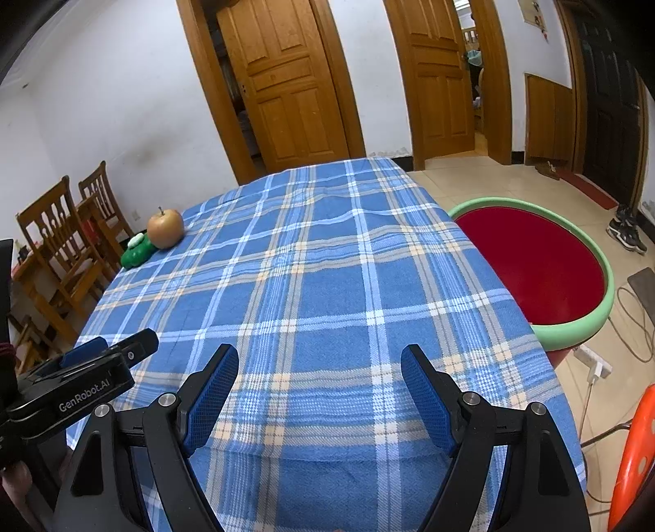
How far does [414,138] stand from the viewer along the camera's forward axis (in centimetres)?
155.7

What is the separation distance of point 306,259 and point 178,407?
200mm

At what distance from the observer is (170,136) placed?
144.3 cm

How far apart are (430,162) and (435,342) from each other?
2112 millimetres

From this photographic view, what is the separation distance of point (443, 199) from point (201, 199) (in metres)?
1.80

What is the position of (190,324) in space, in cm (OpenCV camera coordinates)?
(-12.8, 4.3, 22.1)

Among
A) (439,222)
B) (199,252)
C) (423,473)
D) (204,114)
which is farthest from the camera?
(204,114)

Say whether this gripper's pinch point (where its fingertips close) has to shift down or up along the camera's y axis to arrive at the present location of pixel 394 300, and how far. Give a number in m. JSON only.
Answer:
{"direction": "up", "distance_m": 0.021}

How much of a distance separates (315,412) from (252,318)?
0.329ft

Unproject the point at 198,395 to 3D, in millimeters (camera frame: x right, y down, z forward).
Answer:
(-43, 40, 75)

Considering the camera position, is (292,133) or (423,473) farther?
(292,133)

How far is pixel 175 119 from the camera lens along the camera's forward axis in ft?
4.45

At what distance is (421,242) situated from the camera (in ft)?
0.75

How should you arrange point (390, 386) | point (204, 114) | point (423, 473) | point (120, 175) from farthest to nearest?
point (120, 175) → point (204, 114) → point (390, 386) → point (423, 473)

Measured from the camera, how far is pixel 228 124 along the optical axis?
148.8cm

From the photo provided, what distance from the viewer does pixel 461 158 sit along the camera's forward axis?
179.1 cm

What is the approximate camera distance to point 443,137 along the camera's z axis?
179.5 cm

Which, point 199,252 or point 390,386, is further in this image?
point 199,252

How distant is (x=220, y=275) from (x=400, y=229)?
0.20 metres

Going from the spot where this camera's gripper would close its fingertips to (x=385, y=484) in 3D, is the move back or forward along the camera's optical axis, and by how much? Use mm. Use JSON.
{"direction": "back", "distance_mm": 33}

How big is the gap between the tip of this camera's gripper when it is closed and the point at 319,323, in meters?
0.06

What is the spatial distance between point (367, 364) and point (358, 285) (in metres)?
0.07

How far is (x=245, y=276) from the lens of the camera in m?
0.26

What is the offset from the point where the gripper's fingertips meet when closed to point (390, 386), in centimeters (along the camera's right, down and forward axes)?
(4.1, 2.8, 1.1)

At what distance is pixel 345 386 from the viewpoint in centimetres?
14.8

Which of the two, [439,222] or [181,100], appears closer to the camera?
[439,222]

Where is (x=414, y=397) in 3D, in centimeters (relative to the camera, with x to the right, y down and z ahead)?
(4.1, 5.1, 9.7)
